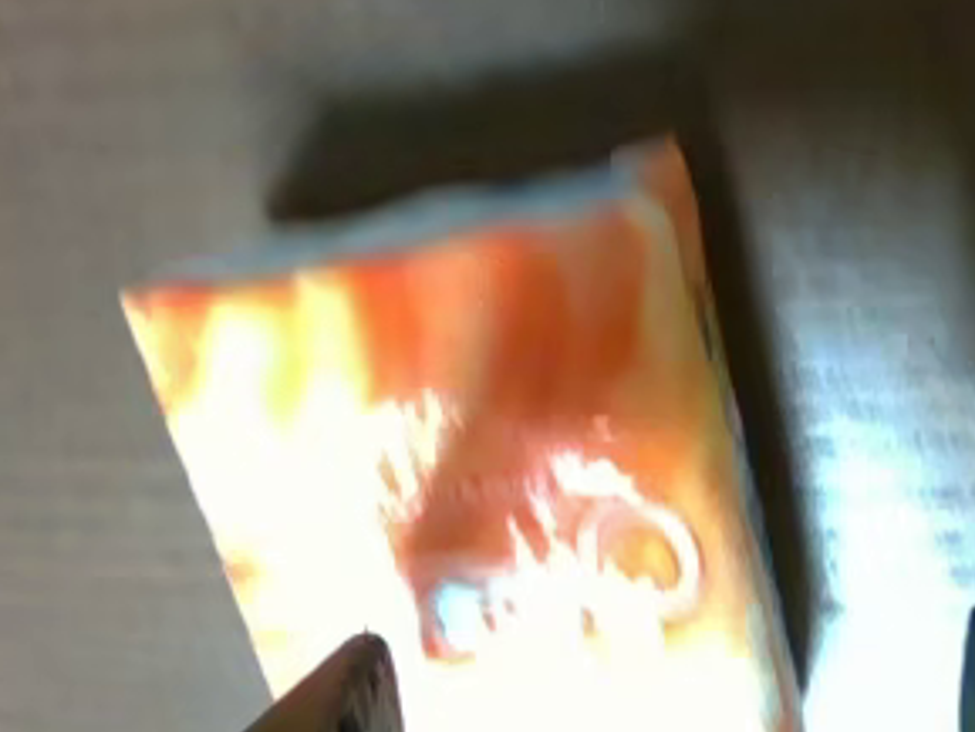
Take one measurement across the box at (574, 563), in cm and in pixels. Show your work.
Real span ≈ 5.1 cm
Endpoints: (251, 641), (759, 519)
Span in pixels = √((759 - 251)² + (641 - 519)²) = 522 px
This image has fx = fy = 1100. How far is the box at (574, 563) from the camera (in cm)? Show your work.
Depth = focal length × real span / span in pixels = 1100 × 5.1 / 522 = 10.7 cm
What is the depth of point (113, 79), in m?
0.12
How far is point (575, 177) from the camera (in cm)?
11.6
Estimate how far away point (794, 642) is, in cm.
13.1
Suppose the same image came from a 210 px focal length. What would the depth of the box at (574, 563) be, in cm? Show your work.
Depth = focal length × real span / span in pixels = 210 × 5.1 / 522 = 2.1 cm
